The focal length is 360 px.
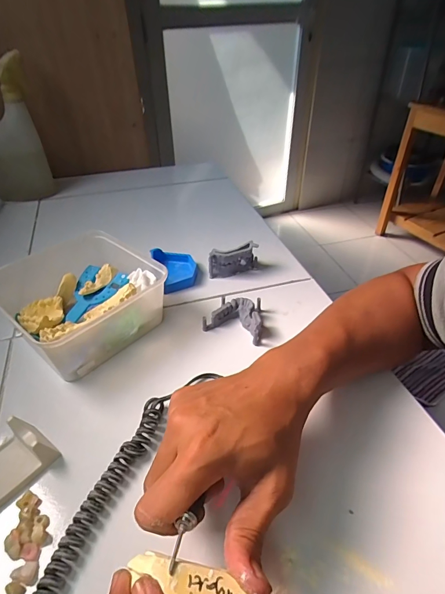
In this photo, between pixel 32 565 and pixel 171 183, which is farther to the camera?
pixel 171 183

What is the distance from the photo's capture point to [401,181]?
6.192 feet

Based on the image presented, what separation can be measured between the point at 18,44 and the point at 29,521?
0.733 meters

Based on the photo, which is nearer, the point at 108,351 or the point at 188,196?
the point at 108,351

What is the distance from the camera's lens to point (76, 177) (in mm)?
786

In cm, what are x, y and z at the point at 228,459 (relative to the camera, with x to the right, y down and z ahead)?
(0.4, 10.1, 22.5)

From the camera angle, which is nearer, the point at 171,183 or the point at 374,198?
the point at 171,183

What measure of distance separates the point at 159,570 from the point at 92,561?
4.09 inches

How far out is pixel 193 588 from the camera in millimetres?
190

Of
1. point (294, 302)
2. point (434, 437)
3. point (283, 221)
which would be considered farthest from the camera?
point (283, 221)

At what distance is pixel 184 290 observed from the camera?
499 mm

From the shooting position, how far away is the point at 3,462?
0.314m

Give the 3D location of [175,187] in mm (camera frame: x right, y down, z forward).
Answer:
(-101, -234, 774)

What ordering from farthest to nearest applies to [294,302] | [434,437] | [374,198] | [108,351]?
[374,198] > [294,302] > [108,351] > [434,437]

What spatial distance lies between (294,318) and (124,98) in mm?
577

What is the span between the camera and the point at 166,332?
17.36 inches

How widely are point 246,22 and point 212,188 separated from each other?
116.5 cm

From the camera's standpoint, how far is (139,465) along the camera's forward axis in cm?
31.7

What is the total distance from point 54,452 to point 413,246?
6.556 ft

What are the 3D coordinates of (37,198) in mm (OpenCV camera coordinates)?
(-362, -193, 713)

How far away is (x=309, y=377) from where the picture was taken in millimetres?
283

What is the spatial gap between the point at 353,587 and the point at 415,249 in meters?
1.937

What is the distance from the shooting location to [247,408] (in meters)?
0.249
